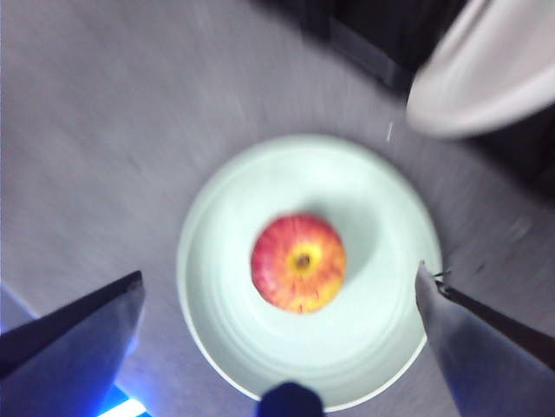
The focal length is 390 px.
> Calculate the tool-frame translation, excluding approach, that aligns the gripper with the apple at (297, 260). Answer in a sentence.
To center the apple at (297, 260) on the tool axis, the gripper moves 0.9 cm right and 5.3 cm down.
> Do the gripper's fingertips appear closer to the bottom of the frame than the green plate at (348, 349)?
No.
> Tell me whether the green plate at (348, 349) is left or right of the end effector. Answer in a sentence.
In the photo, the green plate at (348, 349) is found to the right of the gripper.
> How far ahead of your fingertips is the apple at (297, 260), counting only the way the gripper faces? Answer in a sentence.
Along the gripper's pointing direction, the apple at (297, 260) lies ahead of the fingertips by 11.2 cm.
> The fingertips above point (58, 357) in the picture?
Yes.
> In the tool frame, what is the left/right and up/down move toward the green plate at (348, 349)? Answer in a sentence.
In the gripper frame, pointing the fingers straight at the green plate at (348, 349) calls for a shift of 5.0 cm right and 14.2 cm down.
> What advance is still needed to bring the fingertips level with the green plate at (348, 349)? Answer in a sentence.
The gripper's remaining advance to be level with the green plate at (348, 349) is 13.0 cm.
